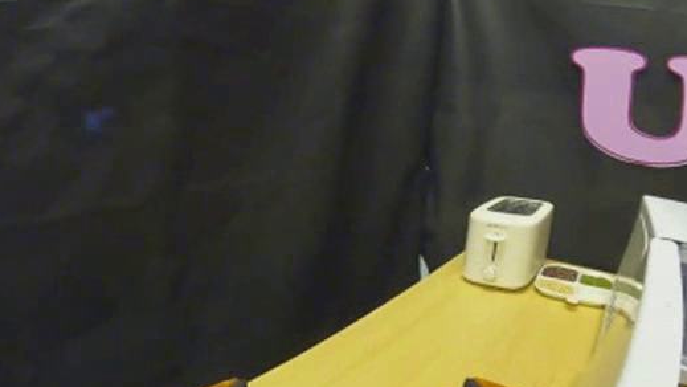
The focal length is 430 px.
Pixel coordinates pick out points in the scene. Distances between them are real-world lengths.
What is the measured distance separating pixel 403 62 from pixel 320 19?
0.727 feet

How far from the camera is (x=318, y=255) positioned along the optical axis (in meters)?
0.765

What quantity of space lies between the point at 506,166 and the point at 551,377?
53.9 centimetres

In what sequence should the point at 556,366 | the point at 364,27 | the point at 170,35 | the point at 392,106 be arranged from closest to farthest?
the point at 556,366
the point at 170,35
the point at 364,27
the point at 392,106

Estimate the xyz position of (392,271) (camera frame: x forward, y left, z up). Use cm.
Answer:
(95.0, -11.3, -20.2)

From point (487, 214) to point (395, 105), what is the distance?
322mm

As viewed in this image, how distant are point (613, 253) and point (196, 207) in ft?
2.614

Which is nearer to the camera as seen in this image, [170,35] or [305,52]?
[170,35]

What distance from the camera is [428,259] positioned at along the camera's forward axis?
3.236 feet

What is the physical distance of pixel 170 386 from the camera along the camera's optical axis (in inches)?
24.00

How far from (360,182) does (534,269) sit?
0.383m

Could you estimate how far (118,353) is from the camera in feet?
1.769

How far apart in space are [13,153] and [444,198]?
0.816 metres

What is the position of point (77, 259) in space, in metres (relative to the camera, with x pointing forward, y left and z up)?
(0.486, 0.363, -0.093)

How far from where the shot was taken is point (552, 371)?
431 millimetres

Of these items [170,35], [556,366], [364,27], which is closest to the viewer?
[556,366]

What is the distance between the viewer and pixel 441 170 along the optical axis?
2.992 feet

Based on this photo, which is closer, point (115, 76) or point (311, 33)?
point (115, 76)

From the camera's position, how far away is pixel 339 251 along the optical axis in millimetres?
826

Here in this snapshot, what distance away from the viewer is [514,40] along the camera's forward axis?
2.567ft

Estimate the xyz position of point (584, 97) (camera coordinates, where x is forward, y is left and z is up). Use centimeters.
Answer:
(72.1, -47.3, 22.7)

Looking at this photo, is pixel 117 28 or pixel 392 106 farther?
pixel 392 106

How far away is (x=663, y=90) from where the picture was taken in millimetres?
599
